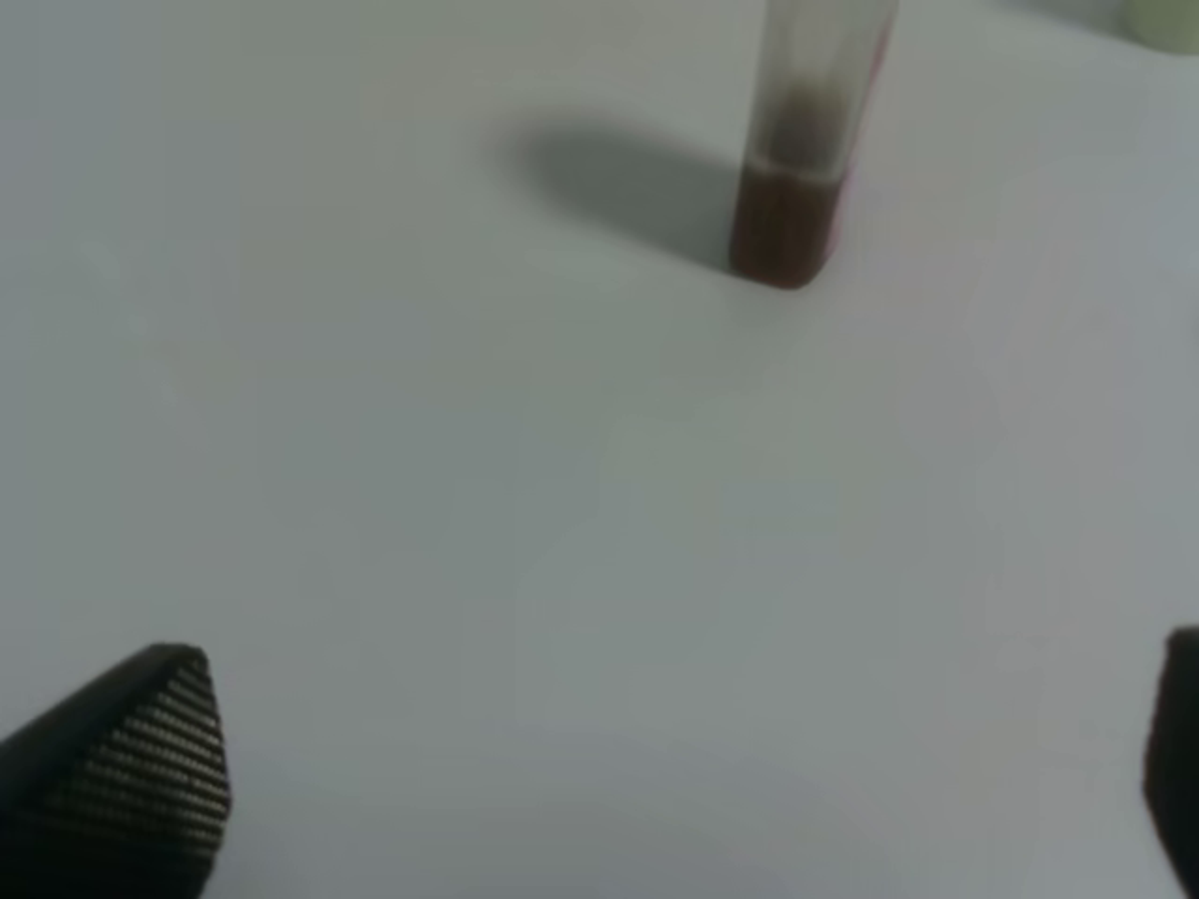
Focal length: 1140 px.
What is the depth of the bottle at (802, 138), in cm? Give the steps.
True span ≈ 3.6 cm
Endpoints: (748, 130), (852, 146)
Span in the image = √((852 - 748)² + (146 - 130)²) = 105 px
Distance = focal length · true span / span in the image = 1140 · 3.6 / 105 = 39.1 cm
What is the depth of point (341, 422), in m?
0.387
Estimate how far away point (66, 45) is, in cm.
52.8
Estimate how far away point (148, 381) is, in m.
0.396
